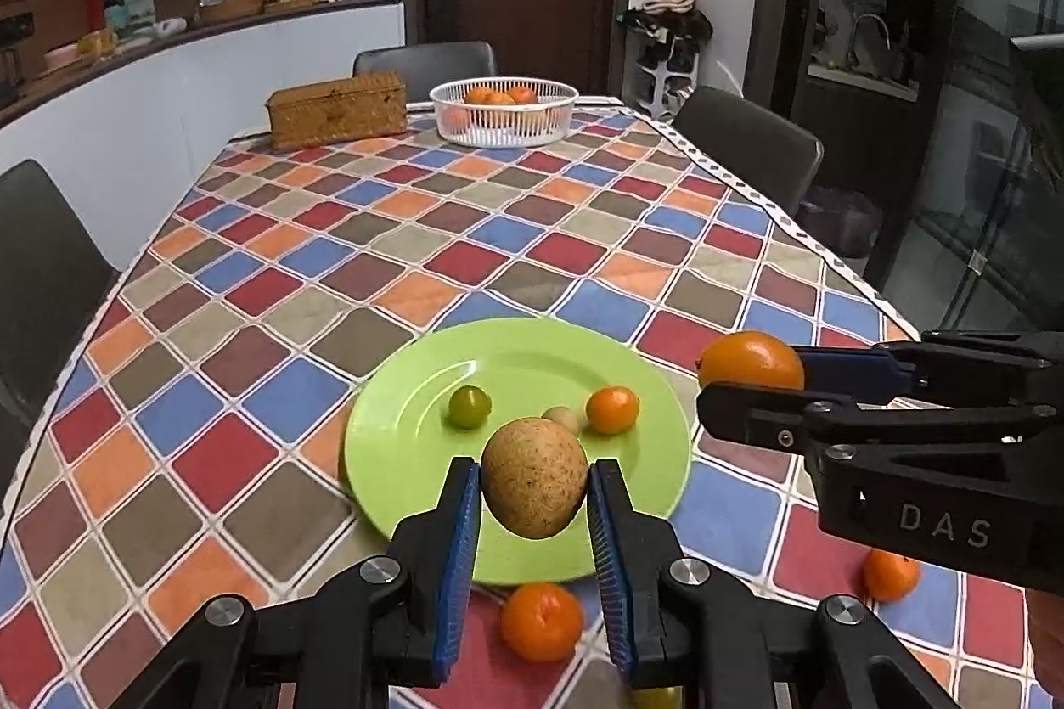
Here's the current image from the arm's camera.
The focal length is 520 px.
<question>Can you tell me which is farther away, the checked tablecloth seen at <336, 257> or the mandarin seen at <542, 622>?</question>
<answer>The checked tablecloth</answer>
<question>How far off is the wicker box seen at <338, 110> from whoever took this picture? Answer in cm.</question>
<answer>Roughly 82.5 centimetres</answer>
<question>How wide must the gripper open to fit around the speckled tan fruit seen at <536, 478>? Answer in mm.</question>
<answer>Roughly 24 millimetres</answer>
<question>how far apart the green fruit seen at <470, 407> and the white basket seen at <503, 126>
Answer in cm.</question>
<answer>Roughly 62.5 centimetres</answer>
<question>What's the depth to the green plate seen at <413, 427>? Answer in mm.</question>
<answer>Roughly 343 millimetres</answer>
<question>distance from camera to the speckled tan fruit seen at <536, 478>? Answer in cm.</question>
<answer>Roughly 11.1 centimetres</answer>
